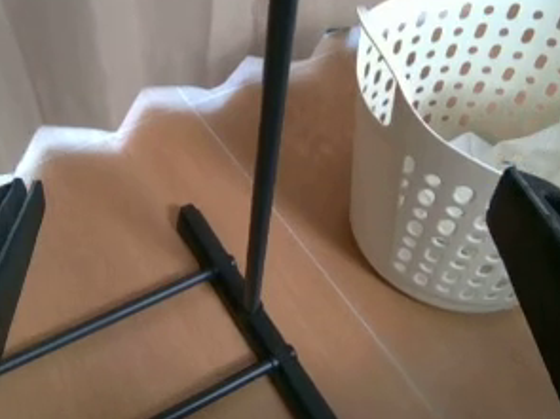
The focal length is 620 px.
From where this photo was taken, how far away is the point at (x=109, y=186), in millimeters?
1002 mm, roughly.

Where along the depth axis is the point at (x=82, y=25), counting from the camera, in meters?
About 0.85 m from the camera.

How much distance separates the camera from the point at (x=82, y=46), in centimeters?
Roughly 88 cm from the viewpoint.

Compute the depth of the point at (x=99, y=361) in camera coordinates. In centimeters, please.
It's roughly 81 cm from the lens.

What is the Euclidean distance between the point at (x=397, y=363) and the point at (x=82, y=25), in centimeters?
Roughly 64 cm.

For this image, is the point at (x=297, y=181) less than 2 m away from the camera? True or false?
True

